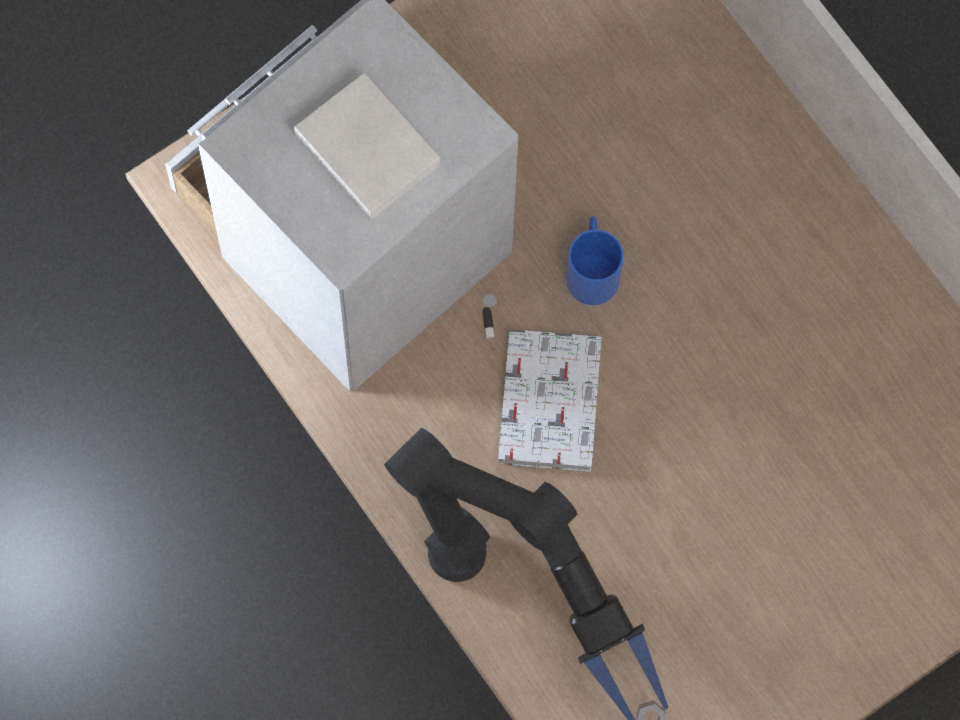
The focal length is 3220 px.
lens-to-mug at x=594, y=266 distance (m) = 4.89
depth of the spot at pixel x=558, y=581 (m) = 4.51
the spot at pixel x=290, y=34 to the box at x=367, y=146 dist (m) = 1.30
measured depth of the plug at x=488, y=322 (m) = 4.85
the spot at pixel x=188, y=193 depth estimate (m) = 4.84
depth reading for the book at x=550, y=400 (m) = 4.80
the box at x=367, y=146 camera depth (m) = 4.40
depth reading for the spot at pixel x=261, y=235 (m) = 4.53
